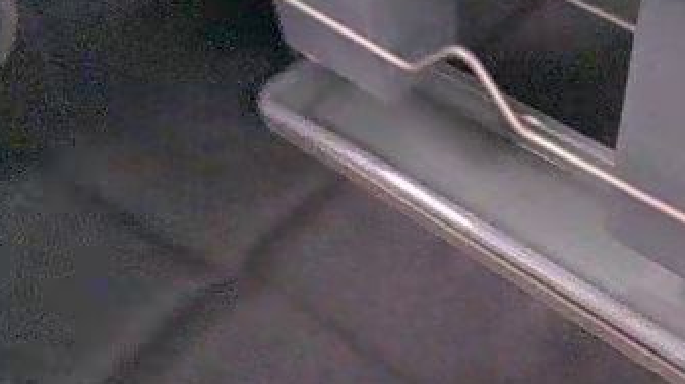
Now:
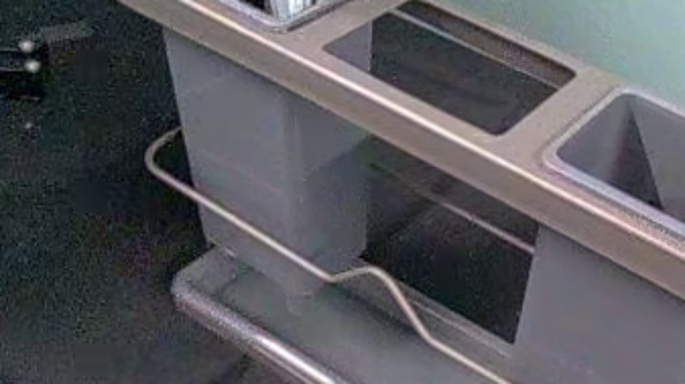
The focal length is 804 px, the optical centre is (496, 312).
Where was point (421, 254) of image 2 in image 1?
[522, 63]
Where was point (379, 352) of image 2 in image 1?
[474, 165]
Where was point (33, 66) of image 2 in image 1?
out of view
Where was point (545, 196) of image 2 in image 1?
out of view
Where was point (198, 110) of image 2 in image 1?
out of view
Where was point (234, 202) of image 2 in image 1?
out of view
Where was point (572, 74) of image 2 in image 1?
out of view
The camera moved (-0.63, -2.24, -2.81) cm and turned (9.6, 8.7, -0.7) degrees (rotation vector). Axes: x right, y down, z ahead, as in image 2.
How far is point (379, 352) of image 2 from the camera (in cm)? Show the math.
In image 1: (474, 165)
Lens distortion: small
With the camera's turn undone = (474, 165) rotated by (-9.6, -8.7, 0.7) degrees = (352, 299)
Shift in y = 299 - 352 = -53 px
Pixels from centre = 299 - 312 = -13 px
Depth = (focal length * move down - pixels from centre * move ahead) / shift = (804 * (-2.24) - (-13) * (-2.81)) / (-53) = (-1800.96 - 36.53) / (-53) = -1837.49 / (-53) = 34.7 cm
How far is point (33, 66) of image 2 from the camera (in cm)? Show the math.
In image 1: out of view, so can't triangulate
Depth: about 31.2 cm
